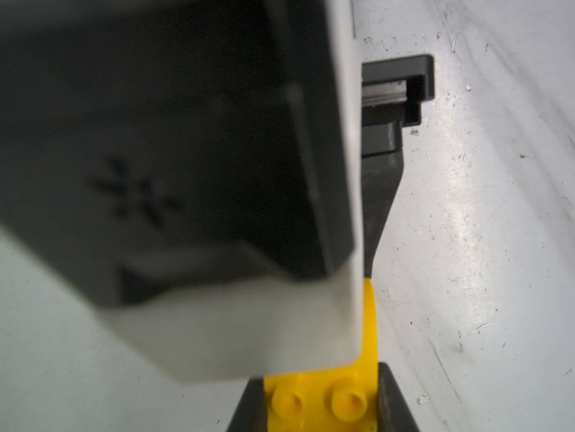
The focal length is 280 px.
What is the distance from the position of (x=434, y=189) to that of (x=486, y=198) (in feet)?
0.108

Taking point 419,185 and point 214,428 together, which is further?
point 214,428

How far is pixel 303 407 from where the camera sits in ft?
0.238

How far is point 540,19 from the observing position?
15.2 centimetres

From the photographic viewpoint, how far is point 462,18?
160 mm

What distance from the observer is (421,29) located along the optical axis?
0.164 m

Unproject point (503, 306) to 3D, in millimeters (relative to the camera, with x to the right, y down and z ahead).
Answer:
(135, 53, 158)

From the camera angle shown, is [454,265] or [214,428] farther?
[214,428]

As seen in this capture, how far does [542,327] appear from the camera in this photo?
0.154 metres

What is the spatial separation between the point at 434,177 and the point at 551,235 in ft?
0.264

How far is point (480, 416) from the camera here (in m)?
0.161

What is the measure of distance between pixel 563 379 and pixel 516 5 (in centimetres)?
22.1

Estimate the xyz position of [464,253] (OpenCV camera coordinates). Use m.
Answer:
(0.111, 0.022, 0.161)

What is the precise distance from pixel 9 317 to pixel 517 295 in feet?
1.050

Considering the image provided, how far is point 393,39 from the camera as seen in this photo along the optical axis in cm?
16.6

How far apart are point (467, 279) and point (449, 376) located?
0.058 metres

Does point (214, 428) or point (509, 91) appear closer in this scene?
point (509, 91)

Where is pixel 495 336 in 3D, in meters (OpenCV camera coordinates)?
(0.131, 0.070, 0.159)

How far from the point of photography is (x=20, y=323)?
0.206 m

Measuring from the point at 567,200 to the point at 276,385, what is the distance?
0.199 metres

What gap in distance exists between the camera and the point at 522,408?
15.7 cm
